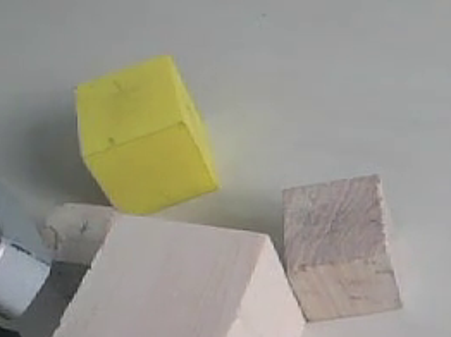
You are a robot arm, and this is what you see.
Setting something down next to the smallest cube at (341, 275) but not between the yellow cube at (138, 121) and the smallest cube at (341, 275), which side of the smallest cube at (341, 275) should it go, right or left? Format: JSON
Answer: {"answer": "right"}
Going to the yellow cube at (138, 121) after the smallest cube at (341, 275), would the gripper head left or right? Format: JSON
Answer: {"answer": "left"}
If you pan a magnifier downward starting at the photo's top edge, which of the smallest cube at (341, 275) or the yellow cube at (138, 121) does it pass over first? Format: JSON
Answer: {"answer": "the yellow cube"}
